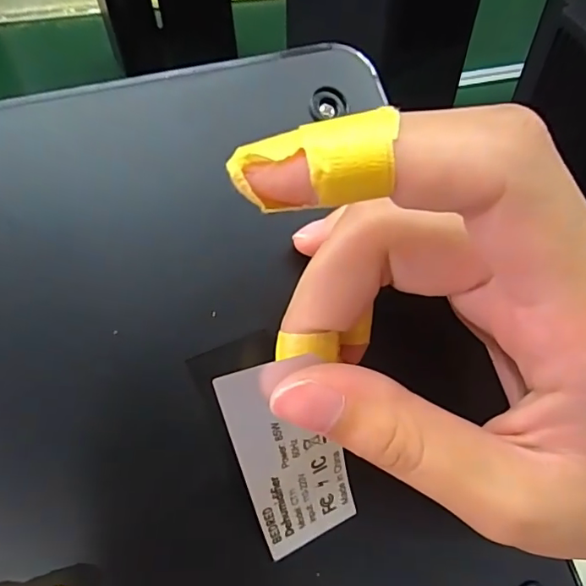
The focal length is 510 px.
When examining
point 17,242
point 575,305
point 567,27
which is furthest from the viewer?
point 567,27

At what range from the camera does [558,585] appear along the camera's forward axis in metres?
0.40

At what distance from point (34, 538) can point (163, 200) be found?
84 millimetres

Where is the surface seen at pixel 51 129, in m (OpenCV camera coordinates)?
(-0.054, -0.036, 0.130)

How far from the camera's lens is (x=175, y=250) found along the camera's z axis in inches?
5.47

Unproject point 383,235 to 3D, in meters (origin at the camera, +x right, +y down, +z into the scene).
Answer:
(0.019, -0.011, 0.103)

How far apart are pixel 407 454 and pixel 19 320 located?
0.302 ft

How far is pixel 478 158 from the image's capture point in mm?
77

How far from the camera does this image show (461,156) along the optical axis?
77mm

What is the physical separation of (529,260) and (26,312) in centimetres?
10.9

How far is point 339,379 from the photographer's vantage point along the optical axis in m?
0.10

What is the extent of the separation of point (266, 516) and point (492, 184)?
0.09 m

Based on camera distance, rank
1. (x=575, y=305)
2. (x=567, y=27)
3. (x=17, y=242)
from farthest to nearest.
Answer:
(x=567, y=27), (x=17, y=242), (x=575, y=305)

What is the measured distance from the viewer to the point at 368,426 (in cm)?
10.0

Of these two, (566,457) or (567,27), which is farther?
(567,27)

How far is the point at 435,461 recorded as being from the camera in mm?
99

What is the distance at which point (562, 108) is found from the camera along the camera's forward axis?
0.933 ft

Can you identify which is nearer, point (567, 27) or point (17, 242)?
point (17, 242)

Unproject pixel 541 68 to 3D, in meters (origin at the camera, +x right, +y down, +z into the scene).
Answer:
(0.143, -0.125, 0.297)

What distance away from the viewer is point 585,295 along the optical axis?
0.08 metres

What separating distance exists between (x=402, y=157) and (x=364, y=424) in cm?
5.1
